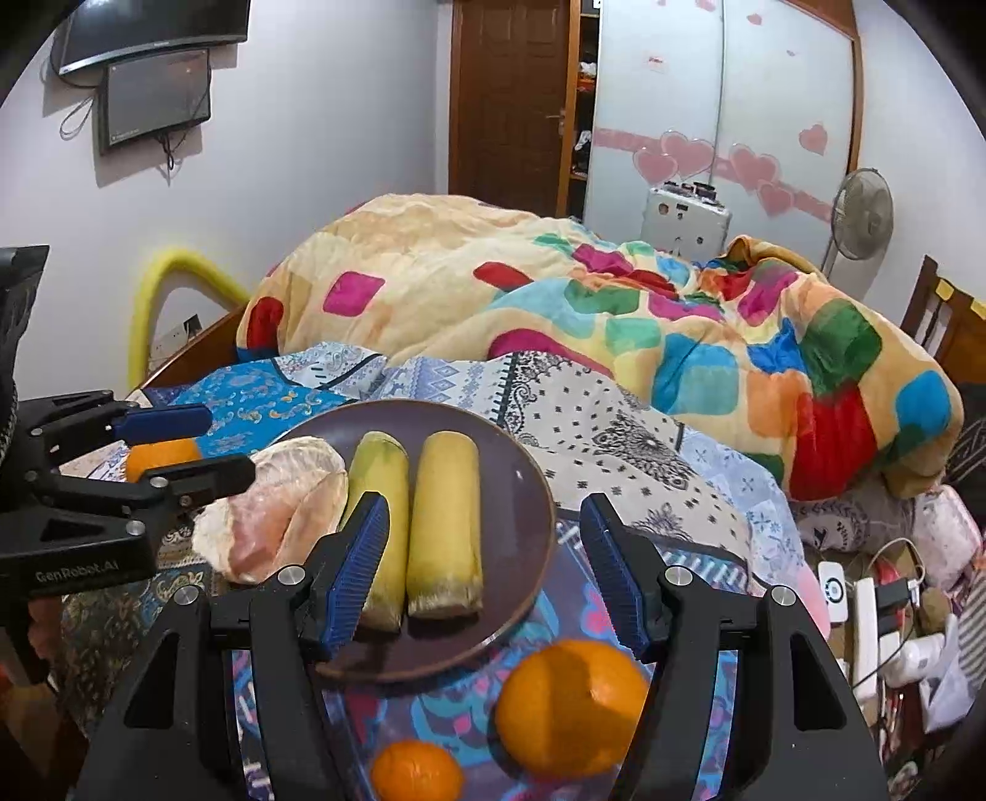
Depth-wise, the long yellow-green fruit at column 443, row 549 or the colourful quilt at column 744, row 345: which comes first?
The long yellow-green fruit
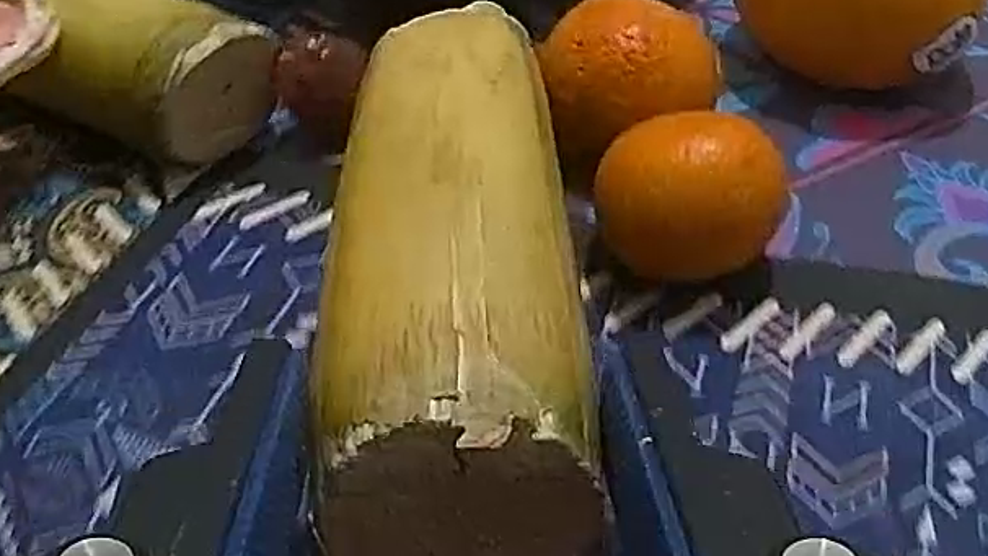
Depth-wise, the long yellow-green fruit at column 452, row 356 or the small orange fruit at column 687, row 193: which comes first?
The long yellow-green fruit
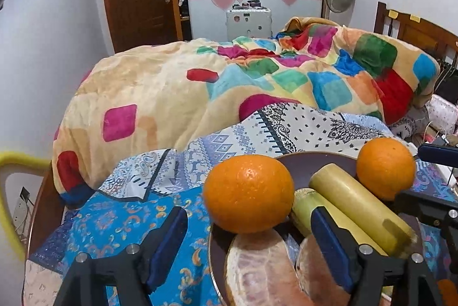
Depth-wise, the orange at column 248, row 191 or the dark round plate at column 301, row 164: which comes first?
The orange
